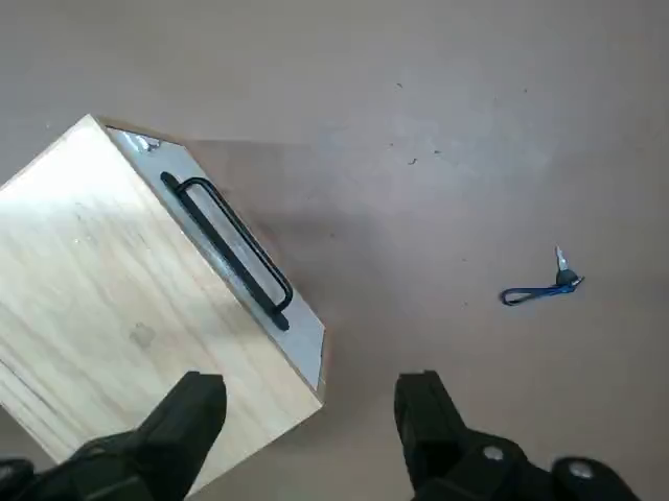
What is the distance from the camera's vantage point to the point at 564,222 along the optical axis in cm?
56.6

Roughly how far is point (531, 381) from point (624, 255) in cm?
22.7

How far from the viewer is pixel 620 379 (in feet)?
1.985

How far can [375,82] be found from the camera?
21.25 inches

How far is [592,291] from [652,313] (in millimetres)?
97

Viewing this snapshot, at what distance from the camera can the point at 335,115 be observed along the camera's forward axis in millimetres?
548

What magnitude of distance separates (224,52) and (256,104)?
79 mm

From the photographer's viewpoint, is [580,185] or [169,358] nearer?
[169,358]

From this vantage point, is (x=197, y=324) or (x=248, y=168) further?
(x=248, y=168)

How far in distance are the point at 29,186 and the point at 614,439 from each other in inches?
32.79

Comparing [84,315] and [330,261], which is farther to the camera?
[330,261]

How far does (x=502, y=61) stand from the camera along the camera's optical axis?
53.1 cm

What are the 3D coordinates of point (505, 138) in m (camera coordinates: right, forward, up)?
(0.229, 0.549, 0.159)

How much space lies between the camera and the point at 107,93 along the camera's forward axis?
0.549 metres

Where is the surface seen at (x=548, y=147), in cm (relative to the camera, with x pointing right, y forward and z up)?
(28.8, 54.9, 14.7)

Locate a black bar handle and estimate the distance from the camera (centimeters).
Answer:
(227, 255), 41.3 centimeters

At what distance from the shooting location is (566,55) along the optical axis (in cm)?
52.9

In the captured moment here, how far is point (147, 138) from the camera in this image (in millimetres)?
432
